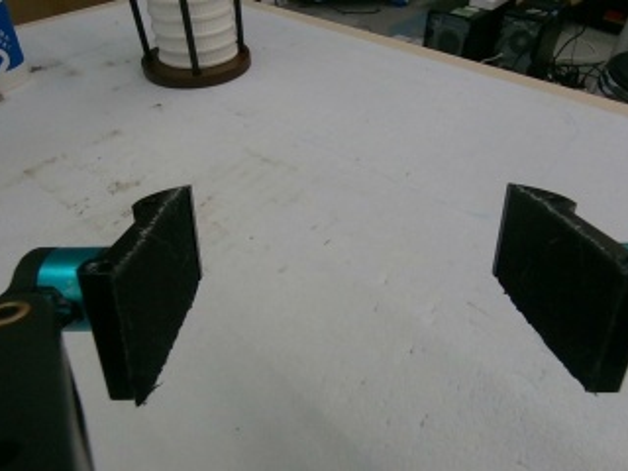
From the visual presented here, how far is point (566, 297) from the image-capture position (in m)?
0.09

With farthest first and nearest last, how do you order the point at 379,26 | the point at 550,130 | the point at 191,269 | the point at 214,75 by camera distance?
1. the point at 379,26
2. the point at 214,75
3. the point at 550,130
4. the point at 191,269

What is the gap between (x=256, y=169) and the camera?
0.30 m

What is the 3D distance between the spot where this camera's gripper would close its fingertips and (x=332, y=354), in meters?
0.10

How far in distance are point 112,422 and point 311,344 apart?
89 millimetres

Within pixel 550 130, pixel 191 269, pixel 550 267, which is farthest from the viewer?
pixel 550 130

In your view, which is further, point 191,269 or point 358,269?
point 358,269

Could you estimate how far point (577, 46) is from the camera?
7.066ft

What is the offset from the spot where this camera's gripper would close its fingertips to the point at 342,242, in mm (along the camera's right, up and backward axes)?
(8, 2, -136)

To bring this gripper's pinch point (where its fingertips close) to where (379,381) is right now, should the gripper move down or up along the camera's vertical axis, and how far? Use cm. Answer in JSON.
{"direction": "down", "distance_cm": 5.7}

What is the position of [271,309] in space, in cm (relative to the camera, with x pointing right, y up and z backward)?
(-2.1, -3.7, -21.5)

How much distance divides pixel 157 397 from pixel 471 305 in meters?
0.15

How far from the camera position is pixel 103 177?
0.30 meters

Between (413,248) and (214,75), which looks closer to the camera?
(413,248)

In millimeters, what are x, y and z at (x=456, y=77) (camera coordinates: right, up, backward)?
(136, 152, -408)

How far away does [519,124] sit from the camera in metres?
0.34

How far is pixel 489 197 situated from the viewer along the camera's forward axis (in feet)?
0.91

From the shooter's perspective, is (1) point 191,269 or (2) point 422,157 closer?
(1) point 191,269

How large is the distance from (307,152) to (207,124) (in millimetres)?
92

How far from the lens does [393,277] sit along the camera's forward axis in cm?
22.9

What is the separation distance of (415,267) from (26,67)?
1.364ft

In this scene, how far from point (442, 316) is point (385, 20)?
8.919 ft

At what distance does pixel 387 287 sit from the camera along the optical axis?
22.4 centimetres

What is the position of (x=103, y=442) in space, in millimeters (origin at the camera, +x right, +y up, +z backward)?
(-84, -82, -168)

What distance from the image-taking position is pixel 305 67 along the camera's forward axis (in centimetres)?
42.9

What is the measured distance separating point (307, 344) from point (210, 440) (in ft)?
0.19

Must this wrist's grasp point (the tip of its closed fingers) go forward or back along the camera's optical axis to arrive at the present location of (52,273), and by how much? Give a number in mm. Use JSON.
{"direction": "back", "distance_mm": 34}
